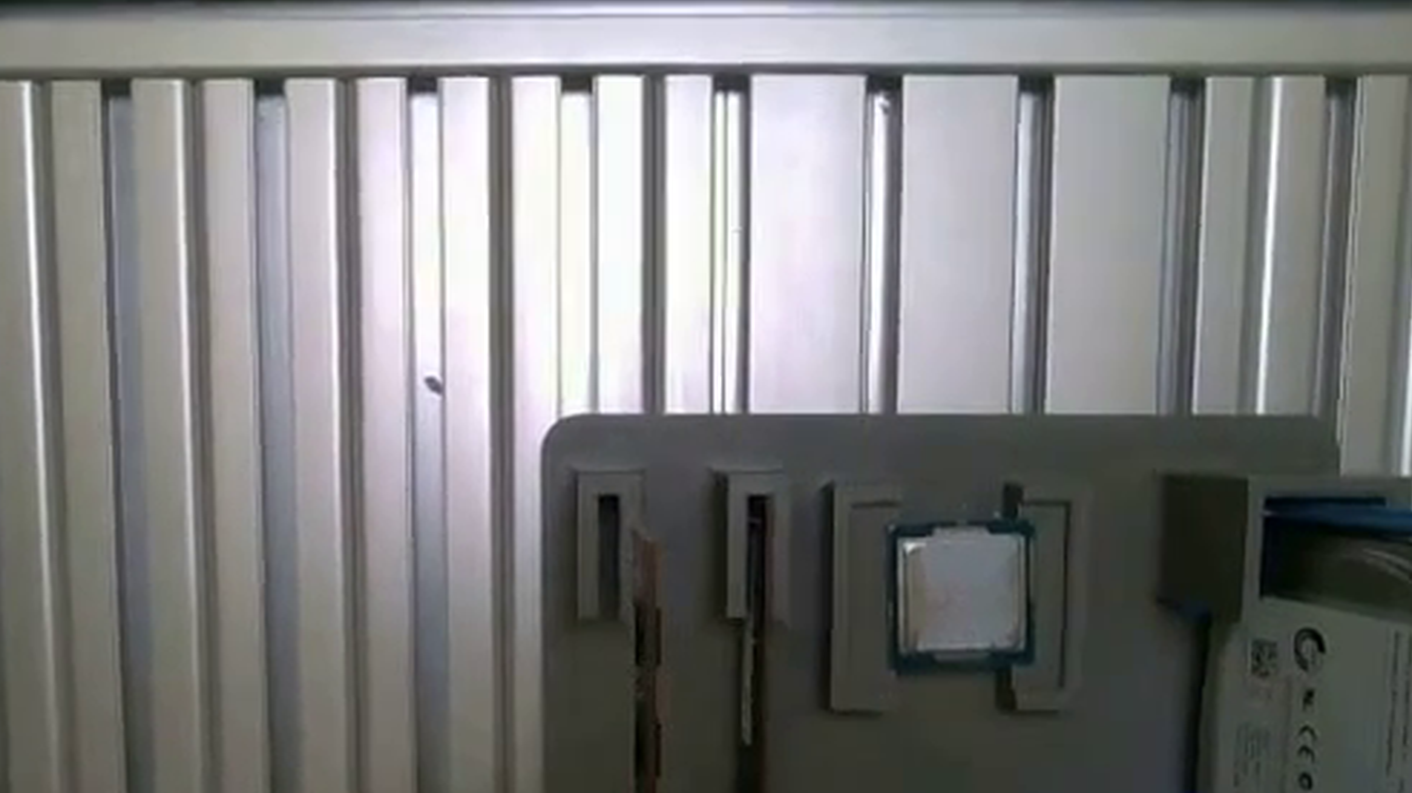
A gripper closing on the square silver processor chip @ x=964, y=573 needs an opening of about 3.3 cm.
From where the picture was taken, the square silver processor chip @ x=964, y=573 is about 28.2 cm away.
